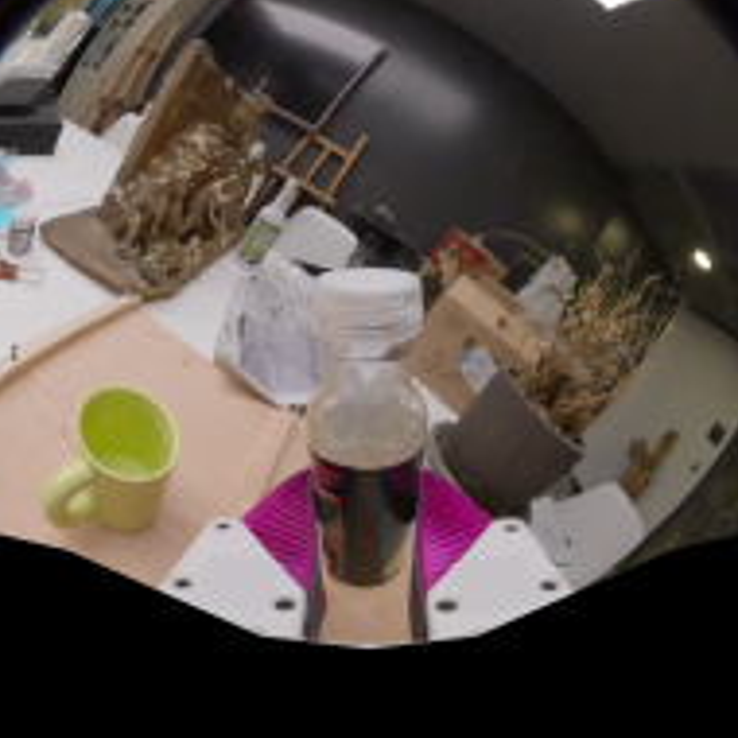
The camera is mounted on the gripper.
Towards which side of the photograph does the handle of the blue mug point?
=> The mug is yellow-green rather than blue, and its handle points towards the left.
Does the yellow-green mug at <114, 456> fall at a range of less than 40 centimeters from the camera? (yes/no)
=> yes
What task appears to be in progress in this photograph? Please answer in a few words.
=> Grasping a bottle of dark liquid
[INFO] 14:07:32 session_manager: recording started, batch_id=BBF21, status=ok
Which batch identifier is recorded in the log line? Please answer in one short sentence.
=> The recorded batch identifier is BBF21.
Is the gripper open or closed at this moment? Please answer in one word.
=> Closed
